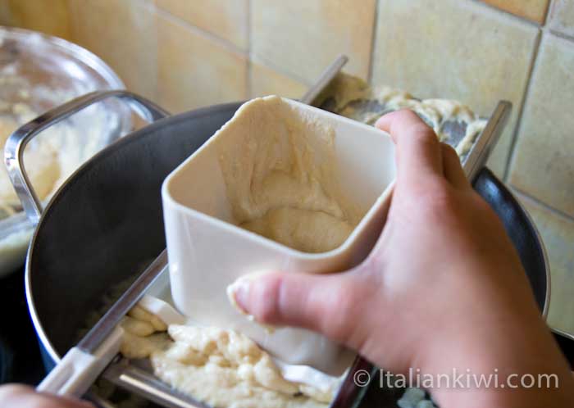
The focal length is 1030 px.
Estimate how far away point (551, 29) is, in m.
0.551
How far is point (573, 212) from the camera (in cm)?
59.4
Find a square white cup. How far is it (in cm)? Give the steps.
Pixel: (250, 251)
Opposite edges: (176, 306), (390, 138)
Apparent span = sqrt((390 - 176)^2 + (306 - 138)^2) = 272 px
Physical span ≈ 11.5 cm
Depth = focal length * physical span / apparent span = 1030 * 11.5 / 272 = 43.5 cm
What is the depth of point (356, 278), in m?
0.402
